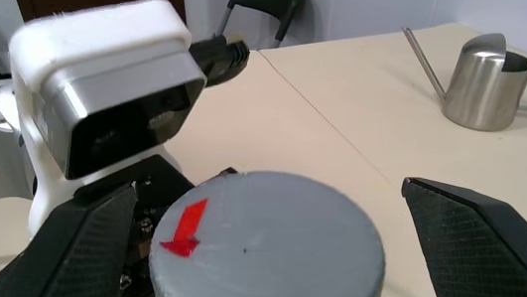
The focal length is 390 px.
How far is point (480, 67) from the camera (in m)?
0.41
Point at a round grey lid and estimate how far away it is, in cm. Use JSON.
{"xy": [274, 287], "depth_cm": 7.1}
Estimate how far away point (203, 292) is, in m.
0.07
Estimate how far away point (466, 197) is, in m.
0.08
